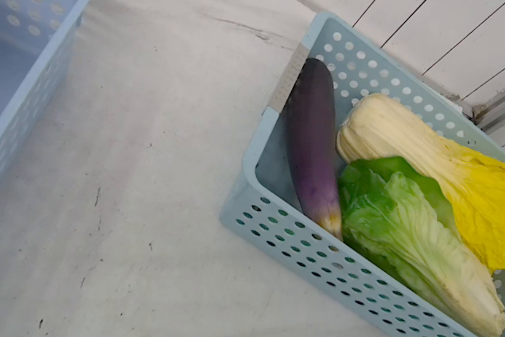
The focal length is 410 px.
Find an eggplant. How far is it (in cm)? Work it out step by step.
Pixel: (310, 111)
Opposite edges: (286, 150), (333, 148)
Apparent size = sqrt((333 - 286)^2 + (150 - 148)^2) = 47 px
Actual size ≈ 4.1 cm
Distance from the camera = focal length * actual size / apparent size = 410 * 4.1 / 47 = 35.8 cm
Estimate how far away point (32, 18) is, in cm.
30.6
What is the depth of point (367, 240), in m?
0.33
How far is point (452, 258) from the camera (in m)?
0.33
